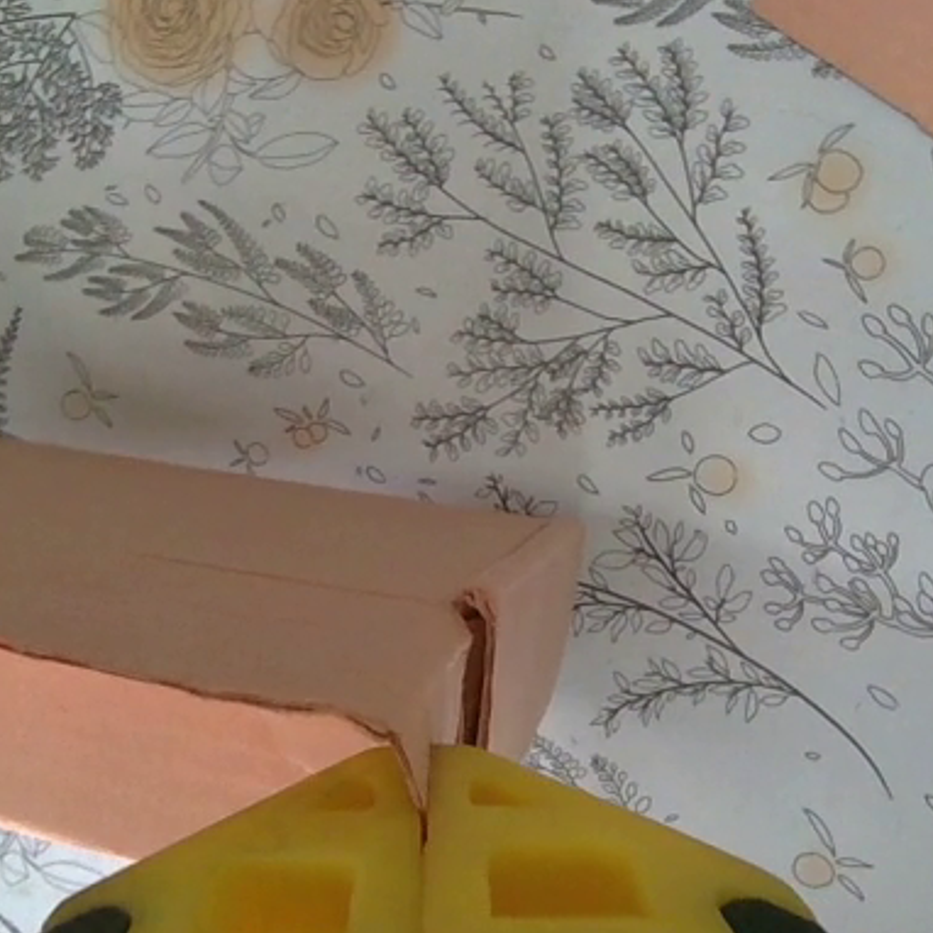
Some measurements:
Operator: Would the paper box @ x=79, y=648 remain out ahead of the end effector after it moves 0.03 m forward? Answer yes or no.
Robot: No
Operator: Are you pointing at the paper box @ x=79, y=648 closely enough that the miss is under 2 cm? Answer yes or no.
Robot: No
